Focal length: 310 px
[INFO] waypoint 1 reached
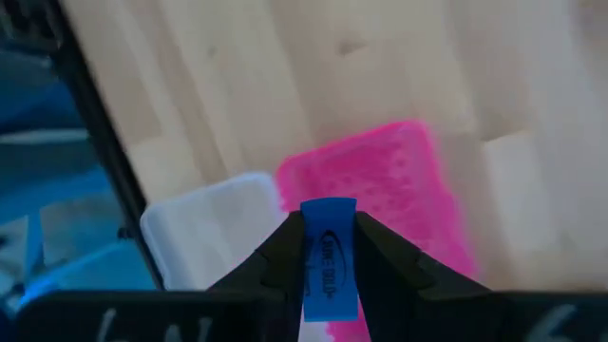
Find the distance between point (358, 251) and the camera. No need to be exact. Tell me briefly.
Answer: 4 inches from the camera.
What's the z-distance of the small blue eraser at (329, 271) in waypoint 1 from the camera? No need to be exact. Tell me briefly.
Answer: It's roughly 4 inches from the lens.
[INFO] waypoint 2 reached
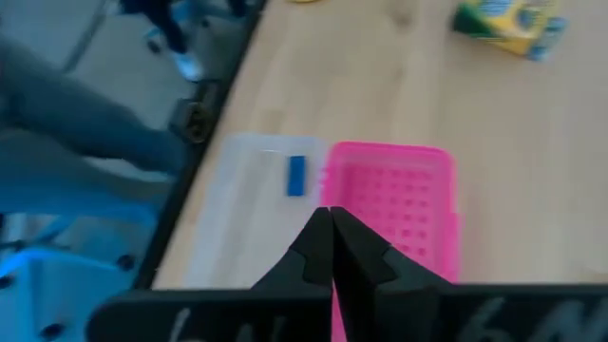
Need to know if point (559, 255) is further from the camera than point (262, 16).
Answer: No
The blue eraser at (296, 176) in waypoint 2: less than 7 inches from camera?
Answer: No
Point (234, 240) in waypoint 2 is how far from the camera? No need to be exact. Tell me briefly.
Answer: Maybe 15 inches.
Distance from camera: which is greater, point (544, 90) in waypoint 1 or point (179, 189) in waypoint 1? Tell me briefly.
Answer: Point (179, 189) in waypoint 1 is farther.
